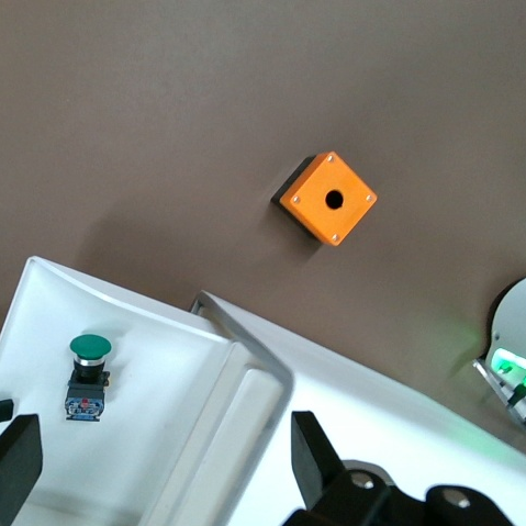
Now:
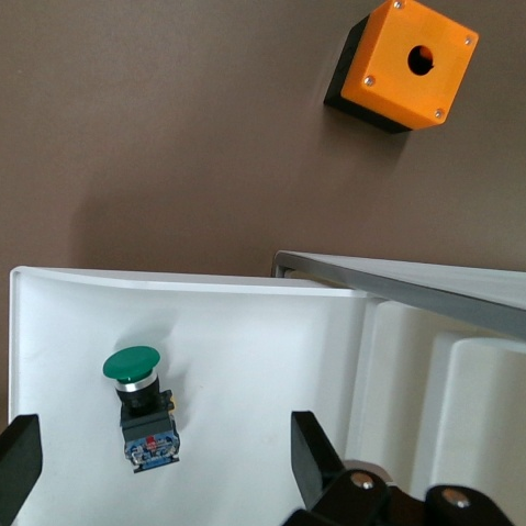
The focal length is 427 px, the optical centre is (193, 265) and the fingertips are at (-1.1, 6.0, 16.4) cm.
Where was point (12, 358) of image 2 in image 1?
[9, 317]
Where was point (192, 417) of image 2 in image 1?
[117, 397]
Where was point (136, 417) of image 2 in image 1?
[81, 383]
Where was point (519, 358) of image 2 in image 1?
[274, 390]
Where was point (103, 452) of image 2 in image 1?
[49, 399]
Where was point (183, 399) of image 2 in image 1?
[116, 383]
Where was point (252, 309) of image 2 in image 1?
[173, 336]
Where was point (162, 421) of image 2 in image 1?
[97, 391]
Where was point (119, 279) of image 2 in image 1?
[101, 293]
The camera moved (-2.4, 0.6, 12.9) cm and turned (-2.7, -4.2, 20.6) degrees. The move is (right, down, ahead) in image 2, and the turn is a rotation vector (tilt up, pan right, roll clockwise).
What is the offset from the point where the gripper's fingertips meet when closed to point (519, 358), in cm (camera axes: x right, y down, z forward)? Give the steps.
Same point in image 1: (274, 390)
Lens distortion: small
Without the rotation = (274, 390) rotated by (2.7, 4.2, -20.6) degrees = (341, 329)
Shift in x = 341 - 519 = -178 px
Pixels from centre = 341 - 193 = 148 px
Depth = (focal length * move right - pixels from centre * move ahead) / shift = (427 * (-2.4) - 148 * 12.9) / (-178) = (-1024.8 - 1909.2) / (-178) = -2934 / (-178) = 16.5 cm
Right of the camera ~ 12.8 cm
Down from the camera ~ 3.7 cm
From the fingertips = (right, down, depth) - fingertips = (12.8, 3.7, 16.5) - (-1.1, 6.0, 16.4) = (13.9, -2.3, 0.1) cm
Would the fingertips close on that exact spot? no
